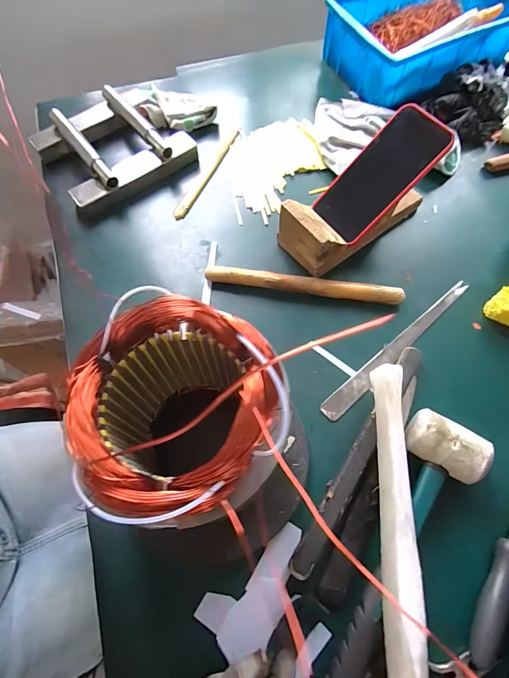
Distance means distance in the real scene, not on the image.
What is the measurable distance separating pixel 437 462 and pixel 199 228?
1.332 feet

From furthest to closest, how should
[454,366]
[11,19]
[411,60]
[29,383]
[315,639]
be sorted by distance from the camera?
1. [11,19]
2. [29,383]
3. [411,60]
4. [454,366]
5. [315,639]

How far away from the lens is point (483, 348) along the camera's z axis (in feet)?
1.398

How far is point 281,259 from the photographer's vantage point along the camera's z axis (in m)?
0.496

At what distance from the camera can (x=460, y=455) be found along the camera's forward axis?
1.060 feet

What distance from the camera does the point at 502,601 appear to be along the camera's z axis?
0.294 metres

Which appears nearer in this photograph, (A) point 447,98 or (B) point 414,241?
(B) point 414,241

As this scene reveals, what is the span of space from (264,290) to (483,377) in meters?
0.279

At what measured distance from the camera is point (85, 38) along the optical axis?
1.120m

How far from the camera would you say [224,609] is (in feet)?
1.000

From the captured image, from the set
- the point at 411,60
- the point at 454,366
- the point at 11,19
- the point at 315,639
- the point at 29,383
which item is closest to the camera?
the point at 315,639

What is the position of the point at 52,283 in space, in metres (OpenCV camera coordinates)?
(-0.631, -0.173, 1.082)

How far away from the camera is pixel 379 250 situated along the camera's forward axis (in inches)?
18.96

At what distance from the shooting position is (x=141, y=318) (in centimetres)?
23.7

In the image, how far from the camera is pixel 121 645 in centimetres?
33.4

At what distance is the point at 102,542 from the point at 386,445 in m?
0.327

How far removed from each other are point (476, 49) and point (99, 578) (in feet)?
3.103

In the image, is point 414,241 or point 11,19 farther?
point 11,19

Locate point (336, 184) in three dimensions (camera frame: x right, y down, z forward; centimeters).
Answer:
(10.6, -20.1, 46.6)

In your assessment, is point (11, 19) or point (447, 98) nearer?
point (447, 98)

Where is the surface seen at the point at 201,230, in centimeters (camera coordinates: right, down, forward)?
(-7.5, -15.1, 49.3)

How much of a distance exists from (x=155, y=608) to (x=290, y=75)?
0.846 m

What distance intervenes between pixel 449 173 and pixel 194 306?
51.1 cm
